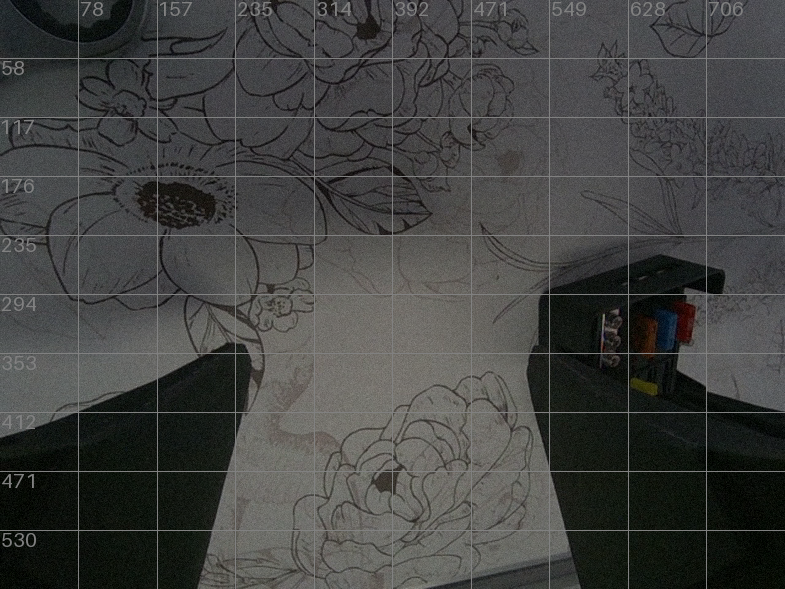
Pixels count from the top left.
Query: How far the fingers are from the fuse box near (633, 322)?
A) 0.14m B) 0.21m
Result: A)
